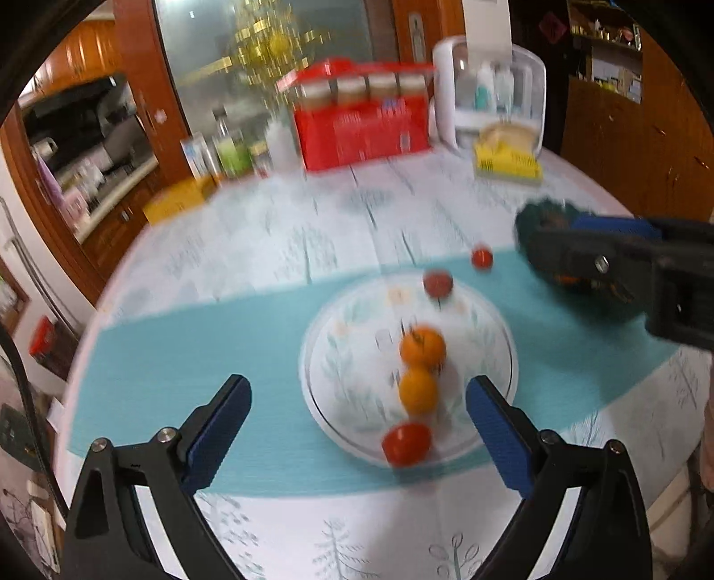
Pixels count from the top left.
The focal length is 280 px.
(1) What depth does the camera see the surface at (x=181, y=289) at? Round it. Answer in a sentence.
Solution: Looking through the camera, the surface at (x=181, y=289) is about 35 cm away.
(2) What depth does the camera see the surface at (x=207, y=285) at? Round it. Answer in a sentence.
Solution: Looking through the camera, the surface at (x=207, y=285) is about 34 cm away.
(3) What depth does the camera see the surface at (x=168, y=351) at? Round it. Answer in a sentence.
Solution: Looking through the camera, the surface at (x=168, y=351) is about 28 cm away.
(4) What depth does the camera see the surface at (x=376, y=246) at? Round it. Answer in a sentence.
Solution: Looking through the camera, the surface at (x=376, y=246) is about 34 cm away.
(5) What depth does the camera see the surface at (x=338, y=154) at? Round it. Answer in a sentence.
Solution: Looking through the camera, the surface at (x=338, y=154) is about 49 cm away.
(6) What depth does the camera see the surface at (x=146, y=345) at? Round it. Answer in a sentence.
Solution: Looking through the camera, the surface at (x=146, y=345) is about 29 cm away.
